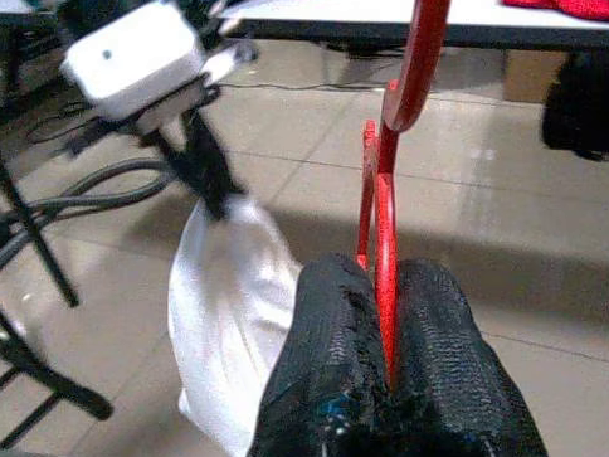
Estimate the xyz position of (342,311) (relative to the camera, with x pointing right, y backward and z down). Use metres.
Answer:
(0.005, -0.070, 0.011)

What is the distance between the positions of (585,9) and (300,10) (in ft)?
0.922

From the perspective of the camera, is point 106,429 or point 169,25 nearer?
point 169,25

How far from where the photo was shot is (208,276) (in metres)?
0.362

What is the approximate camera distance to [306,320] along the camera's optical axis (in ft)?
0.235

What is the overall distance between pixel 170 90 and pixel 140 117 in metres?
0.021

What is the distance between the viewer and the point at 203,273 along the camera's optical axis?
36.2 centimetres

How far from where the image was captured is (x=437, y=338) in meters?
0.067

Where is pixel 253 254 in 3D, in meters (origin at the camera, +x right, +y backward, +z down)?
(-0.035, -0.360, 0.019)

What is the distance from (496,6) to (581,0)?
79mm

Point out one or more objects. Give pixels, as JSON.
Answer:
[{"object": "red wire", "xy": [386, 262]}]

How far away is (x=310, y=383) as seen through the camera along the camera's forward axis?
0.199 feet

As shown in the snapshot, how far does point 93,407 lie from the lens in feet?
3.239

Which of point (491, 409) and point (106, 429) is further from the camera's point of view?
point (106, 429)

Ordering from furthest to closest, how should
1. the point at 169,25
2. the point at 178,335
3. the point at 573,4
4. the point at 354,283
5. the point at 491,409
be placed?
the point at 573,4
the point at 178,335
the point at 169,25
the point at 354,283
the point at 491,409

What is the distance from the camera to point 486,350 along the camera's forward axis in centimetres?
6.7

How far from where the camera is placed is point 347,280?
78mm
